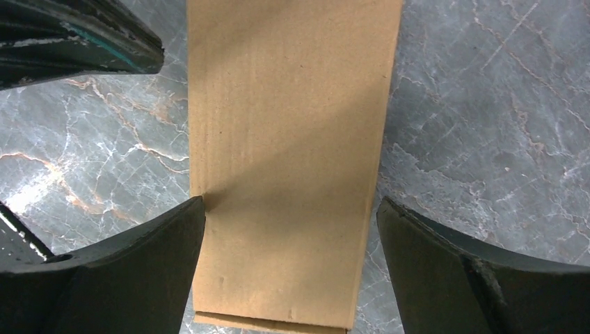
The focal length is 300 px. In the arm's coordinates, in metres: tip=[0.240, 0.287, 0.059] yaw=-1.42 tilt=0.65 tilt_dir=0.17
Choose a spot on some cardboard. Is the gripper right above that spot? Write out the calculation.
Cardboard: pixel (291, 58)
Where the gripper would land: (290, 201)
Error right in the image ≈ 0.001 m
Error up in the image ≈ 0.067 m
Image right, in the arm's axes = (cos(yaw), sin(yaw)) = (cos(-1.42), sin(-1.42)) = (0.150, -0.989)
Image up, in the arm's axes = (-sin(yaw), cos(yaw)) = (0.989, 0.150)
Move = error right * image right + error up * image up = 0.001 * (0.150, -0.989) + 0.067 * (0.989, 0.150) = (0.066, 0.009) m
New position = tip + move = (0.240, 0.287) + (0.066, 0.009) = (0.306, 0.296) m
Distance to move = sqrt(0.066^2 + 0.009^2) = 0.067 m
Lined up (within 0.02 m)? 0.067 >= 0.02, so no
